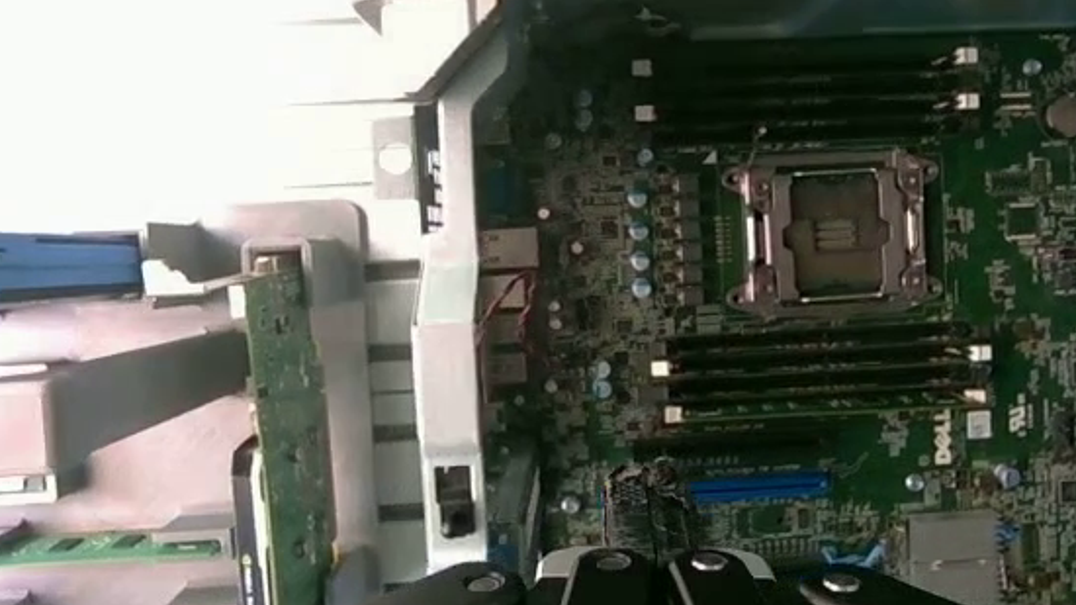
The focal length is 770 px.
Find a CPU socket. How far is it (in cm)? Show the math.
Position in the image: (836, 222)
Endpoints: (747, 238), (925, 230)
Size in the image = sqrt((925 - 747)**2 + (238 - 230)**2) = 178 px
Real size ~ 8.4 cm
Depth = focal length * real size / size in the image = 770 * 8.4 / 178 = 36.3 cm
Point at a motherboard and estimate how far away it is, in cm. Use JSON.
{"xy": [805, 282], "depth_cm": 35.9}
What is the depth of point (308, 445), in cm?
33.2
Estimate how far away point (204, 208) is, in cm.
37.1
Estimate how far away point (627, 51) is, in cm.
34.7
